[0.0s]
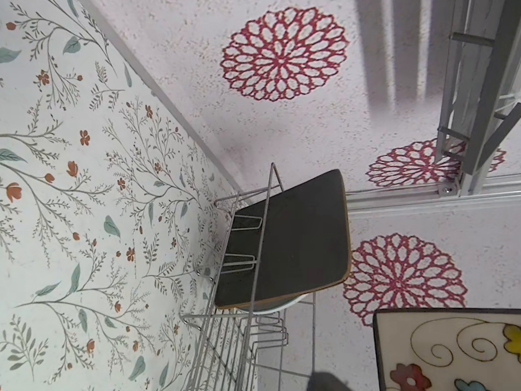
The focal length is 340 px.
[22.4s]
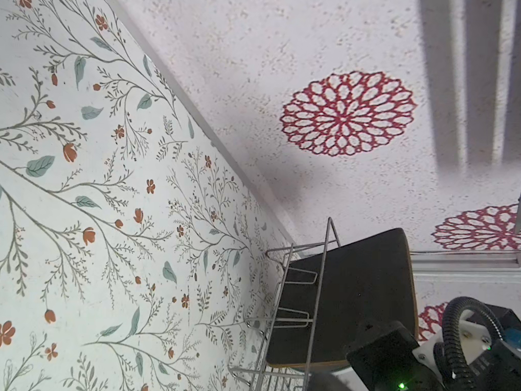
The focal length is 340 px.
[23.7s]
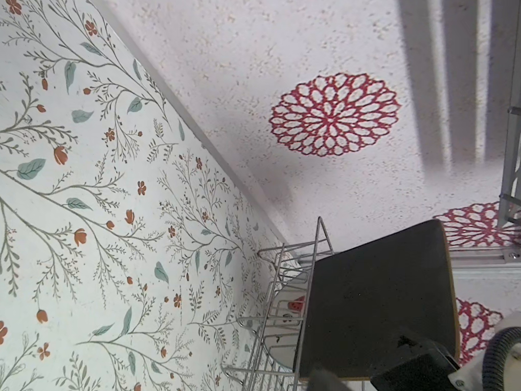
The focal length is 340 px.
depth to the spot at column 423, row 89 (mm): 534
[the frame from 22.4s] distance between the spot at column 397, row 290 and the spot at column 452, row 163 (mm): 237
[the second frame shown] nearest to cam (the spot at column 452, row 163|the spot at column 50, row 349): spot at column 50, row 349
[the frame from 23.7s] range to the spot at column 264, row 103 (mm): 551
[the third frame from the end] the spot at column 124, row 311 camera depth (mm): 370
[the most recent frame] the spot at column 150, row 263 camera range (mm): 381
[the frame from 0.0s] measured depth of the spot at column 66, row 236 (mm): 296
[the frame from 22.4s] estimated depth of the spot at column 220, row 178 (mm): 543
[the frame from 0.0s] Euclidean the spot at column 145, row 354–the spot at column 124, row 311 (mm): 65
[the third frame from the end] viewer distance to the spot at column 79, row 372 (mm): 295
